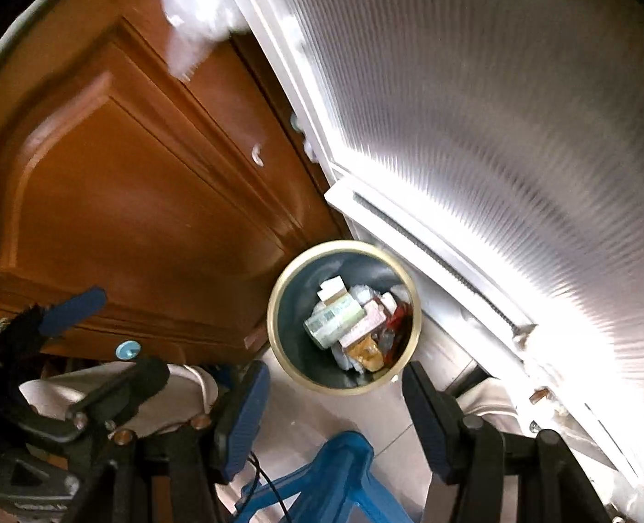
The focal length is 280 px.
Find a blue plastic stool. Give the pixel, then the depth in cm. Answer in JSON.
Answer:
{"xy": [324, 496], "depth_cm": 33.0}

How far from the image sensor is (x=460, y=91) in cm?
9.6

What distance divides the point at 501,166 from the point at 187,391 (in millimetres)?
497

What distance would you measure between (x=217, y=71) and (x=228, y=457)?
0.826ft

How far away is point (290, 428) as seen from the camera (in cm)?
57.8

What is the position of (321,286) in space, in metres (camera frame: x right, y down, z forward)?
(0.000, 0.048, 0.542)

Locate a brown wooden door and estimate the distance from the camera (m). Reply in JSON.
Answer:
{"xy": [141, 197], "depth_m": 0.213}

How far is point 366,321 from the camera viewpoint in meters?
0.510

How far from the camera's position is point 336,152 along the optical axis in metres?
0.240

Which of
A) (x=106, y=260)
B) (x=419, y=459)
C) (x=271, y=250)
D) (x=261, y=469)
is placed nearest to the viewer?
(x=106, y=260)

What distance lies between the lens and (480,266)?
0.182m

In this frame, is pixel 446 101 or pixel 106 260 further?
pixel 106 260

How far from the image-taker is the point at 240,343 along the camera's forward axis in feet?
1.767

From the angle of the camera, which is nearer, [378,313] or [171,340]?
[171,340]

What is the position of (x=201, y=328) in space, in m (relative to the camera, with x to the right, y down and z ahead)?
(-0.193, 0.102, 0.412)

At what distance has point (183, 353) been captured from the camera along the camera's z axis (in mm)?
416

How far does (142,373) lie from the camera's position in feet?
0.310

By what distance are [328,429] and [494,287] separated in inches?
20.95

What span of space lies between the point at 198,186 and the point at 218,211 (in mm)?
47

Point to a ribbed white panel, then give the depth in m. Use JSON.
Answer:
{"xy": [517, 137], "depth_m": 0.089}
